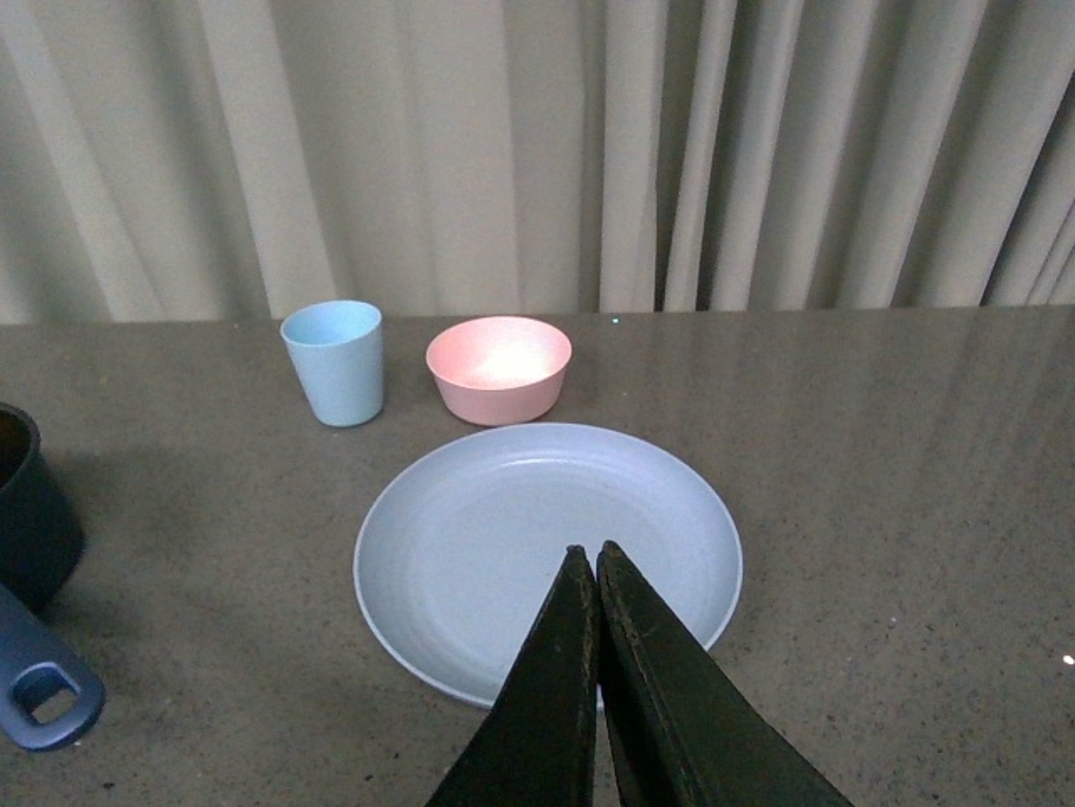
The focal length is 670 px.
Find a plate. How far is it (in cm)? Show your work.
Pixel: (464, 538)
Opposite edges: (360, 603), (722, 506)
Apparent size = √((722 − 360)² + (603 − 506)²) = 375 px
True size ≈ 21.7 cm
Depth = focal length × true size / apparent size = 670 × 21.7 / 375 = 38.8 cm
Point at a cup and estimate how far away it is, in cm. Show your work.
Pixel: (330, 374)
Opposite edges: (329, 302), (337, 426)
Apparent size = √((337 − 329)² + (426 − 302)²) = 124 px
True size ≈ 10.1 cm
Depth = focal length × true size / apparent size = 670 × 10.1 / 124 = 54.6 cm
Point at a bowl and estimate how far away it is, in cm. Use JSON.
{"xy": [498, 369], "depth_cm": 58.6}
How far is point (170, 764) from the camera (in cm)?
31.2
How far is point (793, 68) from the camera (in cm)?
57.8
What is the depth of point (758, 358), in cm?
61.9
